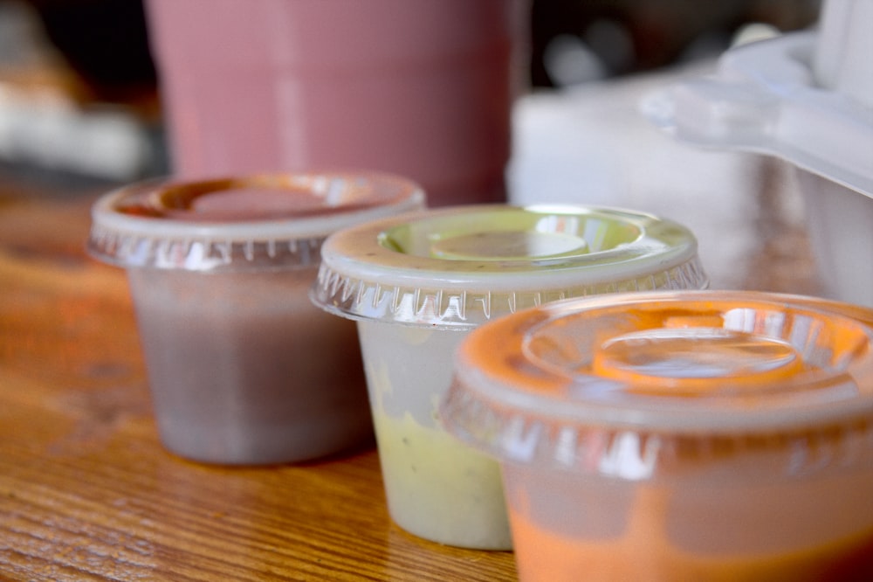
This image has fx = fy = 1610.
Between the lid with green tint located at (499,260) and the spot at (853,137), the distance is 6.0cm.
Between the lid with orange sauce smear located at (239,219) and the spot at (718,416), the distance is 12.6cm.
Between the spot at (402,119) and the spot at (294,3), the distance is 3.9cm.
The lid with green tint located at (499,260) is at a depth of 26.8cm.
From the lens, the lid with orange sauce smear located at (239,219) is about 30.4cm away.
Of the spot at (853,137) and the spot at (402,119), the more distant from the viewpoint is the spot at (402,119).
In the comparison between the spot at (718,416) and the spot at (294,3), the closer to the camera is the spot at (718,416).
